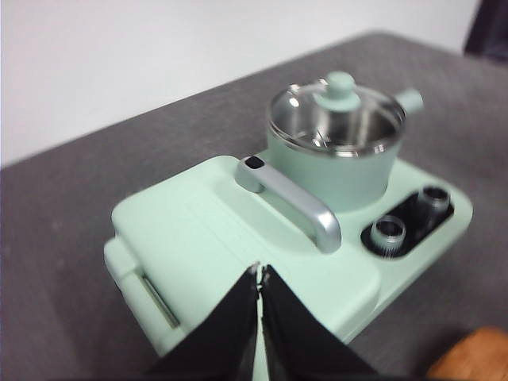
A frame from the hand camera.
Q1. how far to strafe and how far to raise or lower to aim at the potato near <475, 355>
A1. Right by 7.0 inches; down by 6.3 inches.

Q2. what's the forward distance to the potato near <475, 355> from the fingertips along the approach axis
A2. 5.0 inches.

